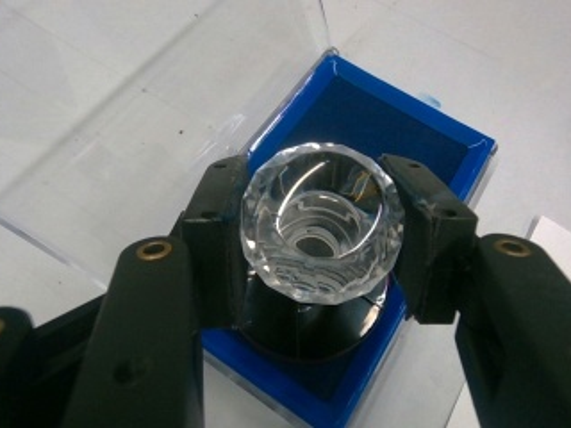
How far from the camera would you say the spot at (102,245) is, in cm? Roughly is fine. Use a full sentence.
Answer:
The spot at (102,245) appears at a camera distance of 15 centimeters.
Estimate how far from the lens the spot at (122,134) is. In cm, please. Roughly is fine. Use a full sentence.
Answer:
The estimated depth of the spot at (122,134) from the camera is 17 centimeters.
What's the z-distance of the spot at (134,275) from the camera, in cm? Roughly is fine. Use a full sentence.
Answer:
The distance between the lens and the spot at (134,275) is 7 centimeters.
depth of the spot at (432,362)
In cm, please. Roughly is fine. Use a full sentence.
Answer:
From the viewpoint of this photo, the spot at (432,362) is 14 centimeters away.
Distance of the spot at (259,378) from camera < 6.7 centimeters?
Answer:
No
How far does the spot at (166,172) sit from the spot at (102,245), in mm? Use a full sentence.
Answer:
The direct distance between the spot at (102,245) and the spot at (166,172) works out to 40 millimeters.
